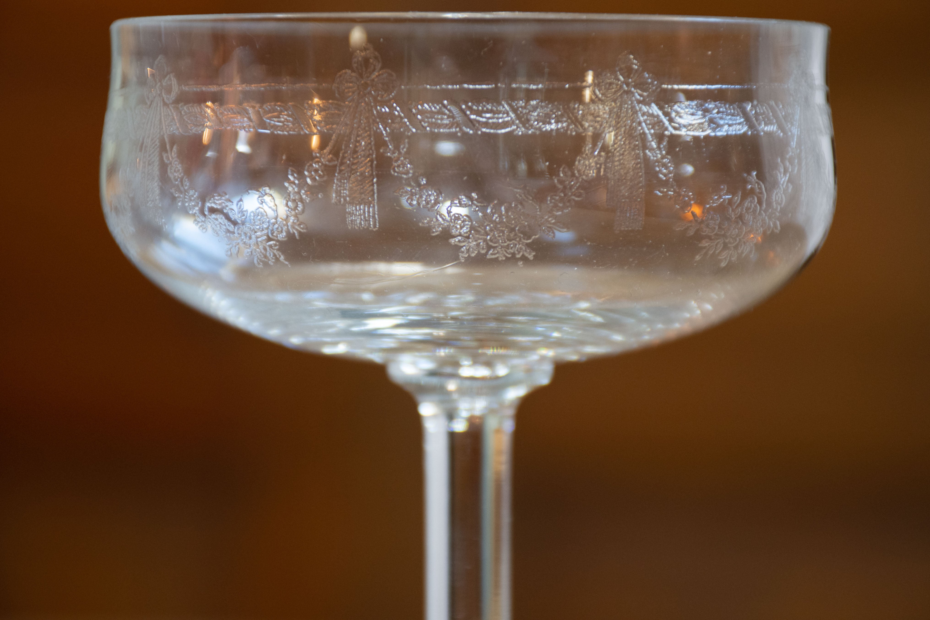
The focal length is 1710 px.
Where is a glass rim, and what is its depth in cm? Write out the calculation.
Position in the image: (457, 17)
Opposite edges: (116, 22), (825, 28)
Size in pixels = sqrt((825 - 116)^2 + (28 - 22)^2) = 709 px
Real size: about 9.0 cm
Depth = focal length * real size / size in pixels = 1710 * 9.0 / 709 = 21.7 cm
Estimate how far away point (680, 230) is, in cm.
22.4
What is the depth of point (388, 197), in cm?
21.9
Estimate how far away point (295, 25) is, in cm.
22.1
